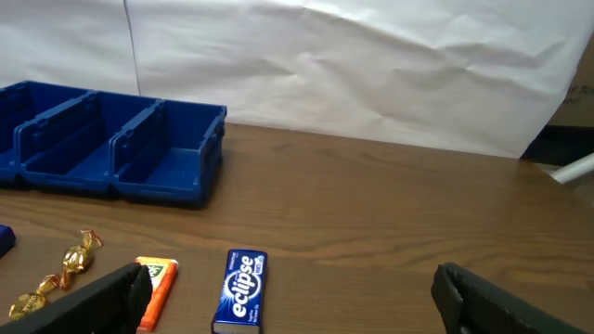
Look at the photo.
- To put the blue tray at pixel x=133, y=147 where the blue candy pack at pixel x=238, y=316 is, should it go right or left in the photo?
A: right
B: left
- A
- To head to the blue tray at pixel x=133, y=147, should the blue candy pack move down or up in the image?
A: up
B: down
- A
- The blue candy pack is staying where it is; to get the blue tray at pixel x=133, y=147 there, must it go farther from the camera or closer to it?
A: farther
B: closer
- B
